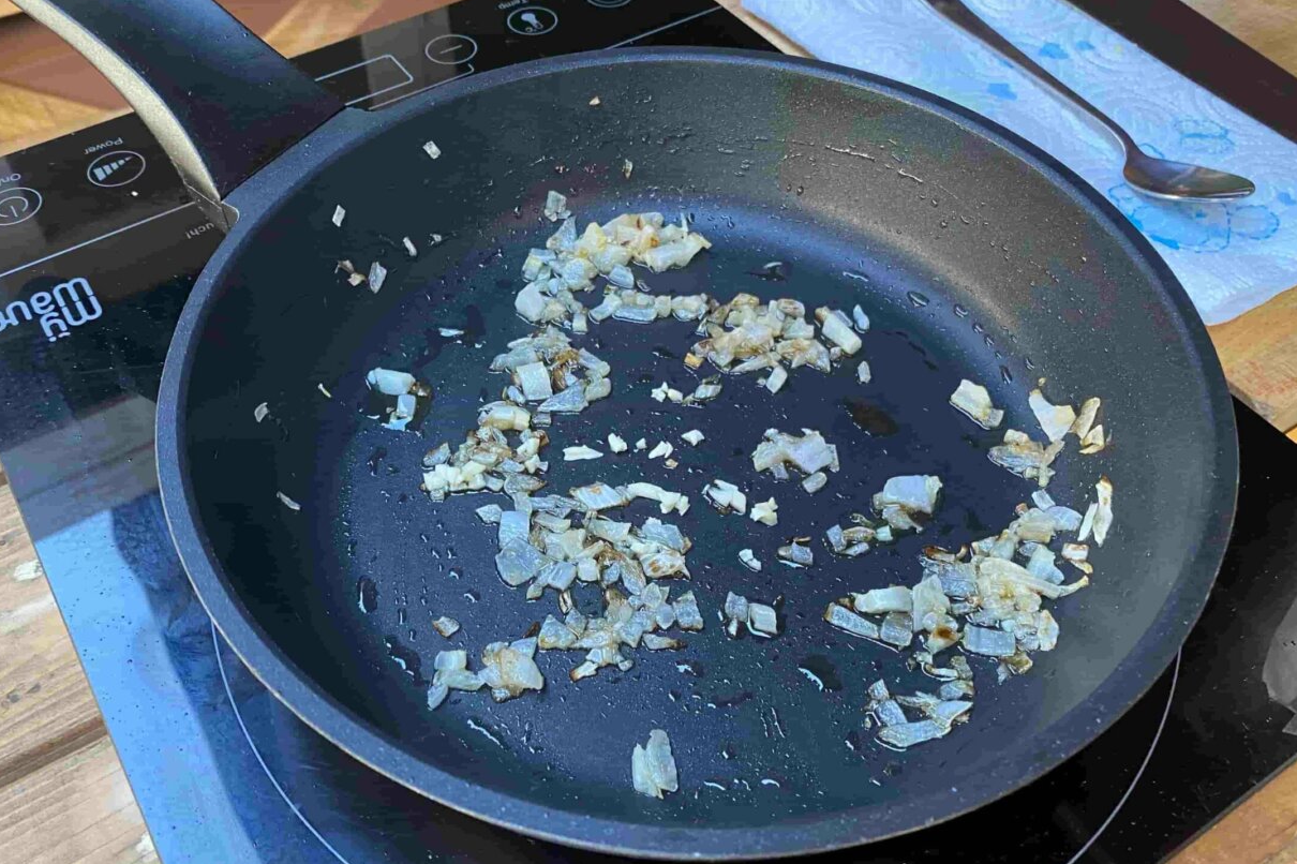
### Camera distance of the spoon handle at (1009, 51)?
52.2 cm

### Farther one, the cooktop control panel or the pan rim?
the cooktop control panel

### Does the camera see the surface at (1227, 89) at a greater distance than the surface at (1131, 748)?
yes

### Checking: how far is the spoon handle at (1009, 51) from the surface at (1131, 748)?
25.6 cm

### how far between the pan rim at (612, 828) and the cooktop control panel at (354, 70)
30.5 cm

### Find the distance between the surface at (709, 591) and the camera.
41.0 cm

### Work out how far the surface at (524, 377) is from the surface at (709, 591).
8.7 cm

